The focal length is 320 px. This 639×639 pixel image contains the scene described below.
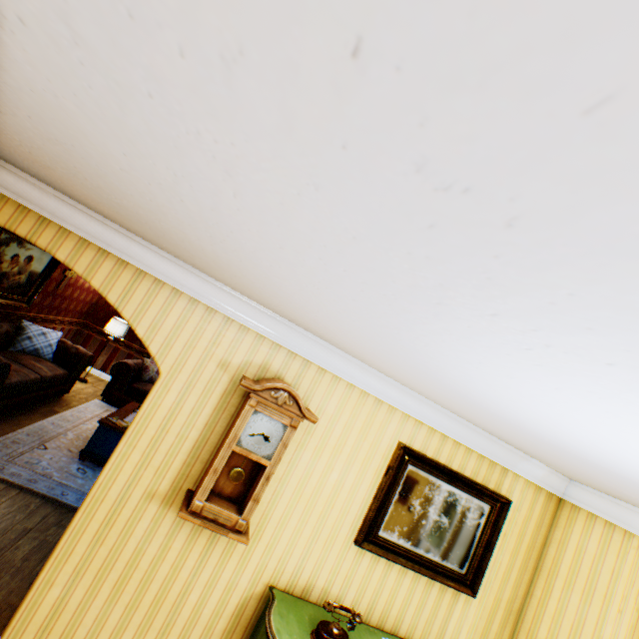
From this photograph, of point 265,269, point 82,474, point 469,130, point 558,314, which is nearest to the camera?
point 469,130

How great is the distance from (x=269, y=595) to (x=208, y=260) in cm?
275

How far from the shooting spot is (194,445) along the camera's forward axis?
269 centimetres

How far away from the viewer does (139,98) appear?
0.66m

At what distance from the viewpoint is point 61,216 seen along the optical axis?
2.53m

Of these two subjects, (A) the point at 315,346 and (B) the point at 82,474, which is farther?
(B) the point at 82,474

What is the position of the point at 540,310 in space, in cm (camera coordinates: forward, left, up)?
(65, -45, 2)

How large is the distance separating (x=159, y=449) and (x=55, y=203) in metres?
2.12

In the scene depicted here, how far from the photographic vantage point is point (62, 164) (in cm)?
155

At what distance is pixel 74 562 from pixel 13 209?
2.77 meters

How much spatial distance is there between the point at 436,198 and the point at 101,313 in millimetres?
11069

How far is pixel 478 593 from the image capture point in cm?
321

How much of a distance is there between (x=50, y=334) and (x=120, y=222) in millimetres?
5905

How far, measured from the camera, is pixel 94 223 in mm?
2551

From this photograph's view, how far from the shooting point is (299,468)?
2.88 meters

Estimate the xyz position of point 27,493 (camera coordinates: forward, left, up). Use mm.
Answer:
(3922, 3585, -2139)

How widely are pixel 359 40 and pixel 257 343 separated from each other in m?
2.64

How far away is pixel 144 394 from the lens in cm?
795

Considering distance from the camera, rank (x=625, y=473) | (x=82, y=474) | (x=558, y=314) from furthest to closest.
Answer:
(x=82, y=474) > (x=625, y=473) > (x=558, y=314)

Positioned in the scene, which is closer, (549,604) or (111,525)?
(111,525)

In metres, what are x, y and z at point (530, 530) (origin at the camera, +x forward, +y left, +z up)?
(3.40, -2.24, -2.24)

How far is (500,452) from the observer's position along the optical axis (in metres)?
3.30
